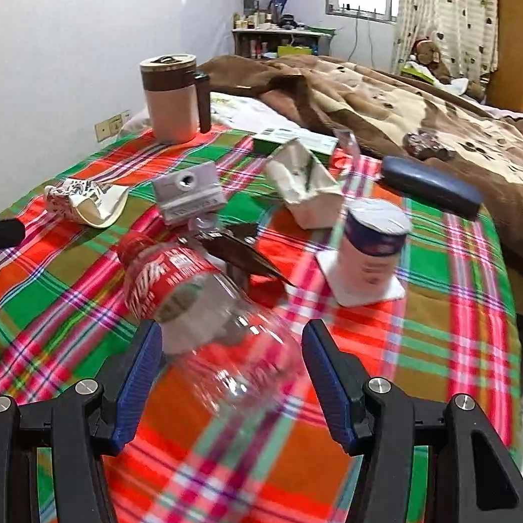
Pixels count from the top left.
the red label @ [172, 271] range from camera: 6.4 in
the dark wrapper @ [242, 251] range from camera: 8.0 in
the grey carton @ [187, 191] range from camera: 8.7 in
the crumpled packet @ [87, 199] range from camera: 10.2 in
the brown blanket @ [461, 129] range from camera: 31.3 in
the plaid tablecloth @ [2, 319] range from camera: 7.9 in
